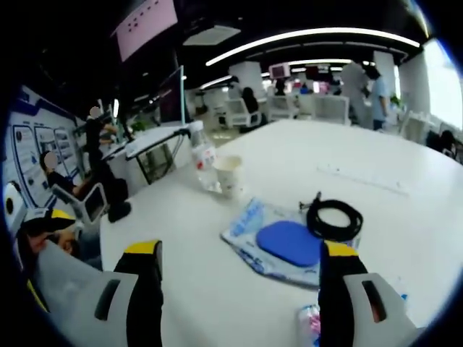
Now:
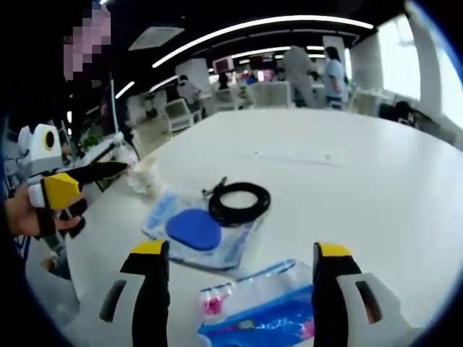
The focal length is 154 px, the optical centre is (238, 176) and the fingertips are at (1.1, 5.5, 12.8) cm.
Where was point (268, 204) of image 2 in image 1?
[360, 226]
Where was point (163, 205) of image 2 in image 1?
[251, 213]
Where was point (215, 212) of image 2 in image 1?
[312, 228]
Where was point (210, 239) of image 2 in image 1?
[310, 256]
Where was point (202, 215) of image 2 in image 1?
[300, 229]
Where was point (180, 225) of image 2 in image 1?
[274, 238]
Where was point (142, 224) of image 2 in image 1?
[222, 229]
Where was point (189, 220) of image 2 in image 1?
[284, 232]
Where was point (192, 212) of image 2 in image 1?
[288, 224]
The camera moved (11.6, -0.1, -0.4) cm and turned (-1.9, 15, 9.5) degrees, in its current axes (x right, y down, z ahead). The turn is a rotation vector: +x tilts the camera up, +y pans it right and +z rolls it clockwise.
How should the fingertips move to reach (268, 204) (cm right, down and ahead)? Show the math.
Same point in image 1: (360, 226)
Lens distortion: too large to triangulate
Estimated depth ≈ 25.0 cm
Right of the camera = (x - centre x) · depth / focal length = (268 - 238) · 25.0 / 154 = 4.9 cm
Down from the camera = (y - centre y) · depth / focal length = (204 - 176) · 25.0 / 154 = 4.5 cm
From the fingertips = (right, down, depth) - fingertips = (4.9, 4.5, 25.0) - (1.1, 5.5, 12.8) = (3.8, -1.0, 12.2) cm
If I closed now, would that point be between the fingertips? no
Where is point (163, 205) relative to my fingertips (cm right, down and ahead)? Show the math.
Same point in image 1: (251, 213)
Lens distortion: too large to triangulate
Estimated depth ≈ 28.9 cm
Right of the camera ≈ -15.6 cm
Down from the camera ≈ 6.0 cm
From the fingertips = (right, down, depth) - fingertips = (-15.6, 6.0, 28.9) - (1.1, 5.5, 12.8) = (-16.7, 0.5, 16.1) cm
If I closed now, would that point be between the fingertips? no
